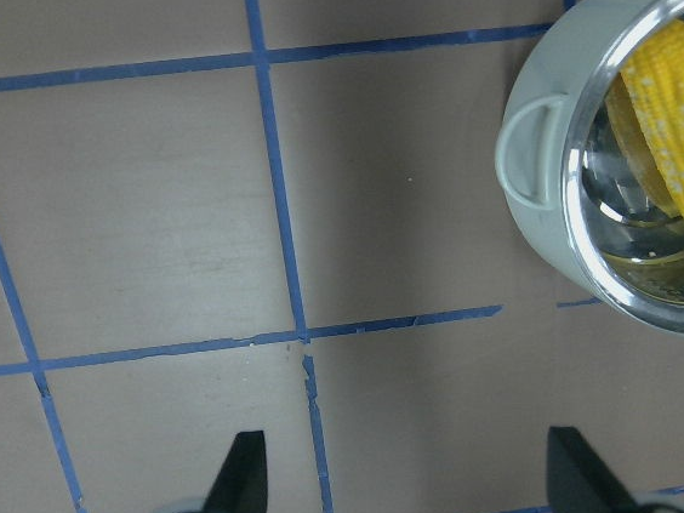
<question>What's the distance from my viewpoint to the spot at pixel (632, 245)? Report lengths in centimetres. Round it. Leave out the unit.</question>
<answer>45</answer>
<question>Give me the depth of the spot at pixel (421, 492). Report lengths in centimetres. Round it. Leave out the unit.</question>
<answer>58</answer>
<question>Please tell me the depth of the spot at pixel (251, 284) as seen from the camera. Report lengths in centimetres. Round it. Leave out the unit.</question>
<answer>49</answer>
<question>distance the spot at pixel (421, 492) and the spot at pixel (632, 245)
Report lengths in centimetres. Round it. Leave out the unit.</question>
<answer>32</answer>
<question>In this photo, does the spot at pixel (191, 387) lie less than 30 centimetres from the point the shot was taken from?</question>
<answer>no</answer>
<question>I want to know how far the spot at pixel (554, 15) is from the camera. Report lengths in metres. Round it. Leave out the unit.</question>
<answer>0.43</answer>
